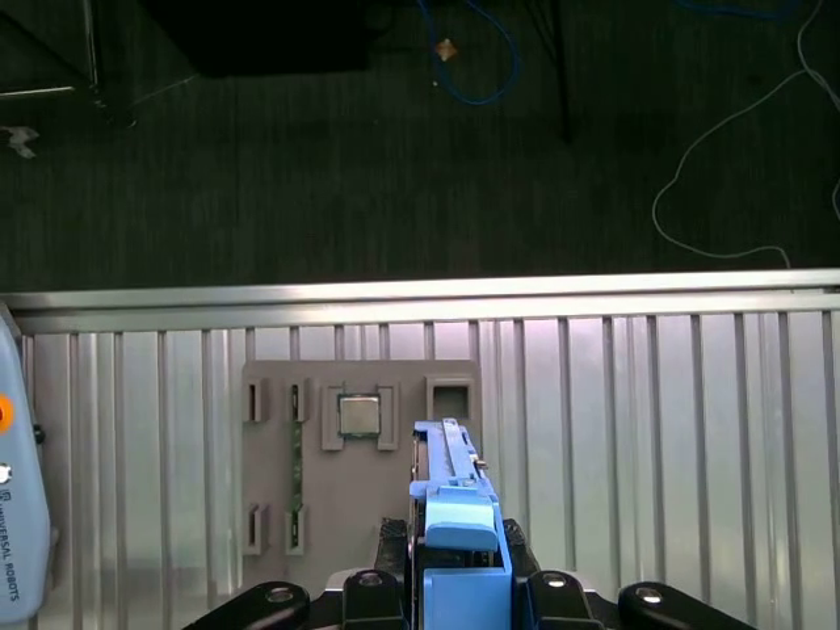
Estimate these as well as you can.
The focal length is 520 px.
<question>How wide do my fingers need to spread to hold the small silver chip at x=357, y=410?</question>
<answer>33 millimeters</answer>
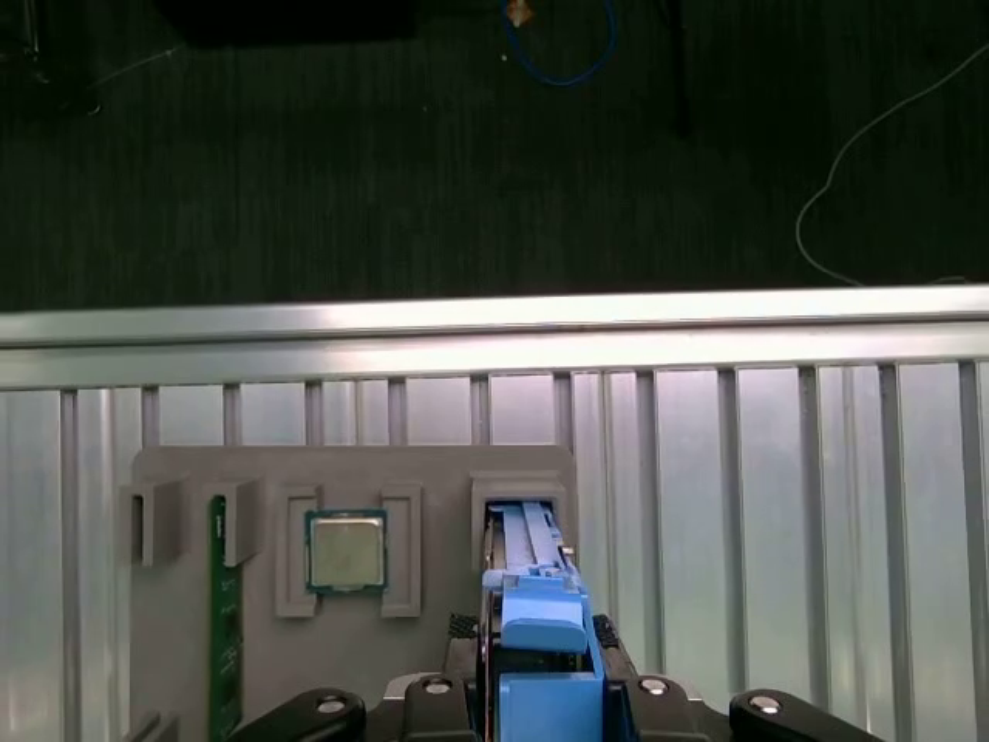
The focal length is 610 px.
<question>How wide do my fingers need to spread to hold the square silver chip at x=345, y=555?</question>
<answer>34 millimeters</answer>
